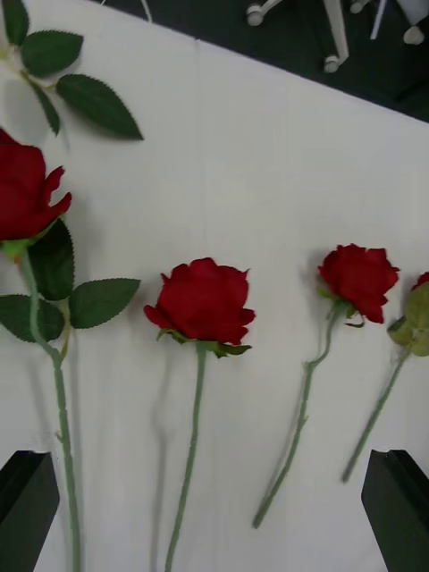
For this image, determine the depth of the point at (84, 394). [centimeters] Roughly is fine. Tell me briefly.
The point at (84, 394) sits about 28 cm away.
What depth does the camera see the point at (337, 268) at, in centimeters? Roughly is fine. Tell me briefly.
About 37 cm.
Quick one: depth of the point at (185, 473), in centimeters? Roughly is fine. Tell me briefly.
Somewhere near 31 cm.
how about the point at (389, 2), is it farther than 300 cm from the camera
no
Tell me the distance between the camera and the point at (254, 376). [centimeters] Roughly is fine. Tell me briefly.
Approximately 35 cm.
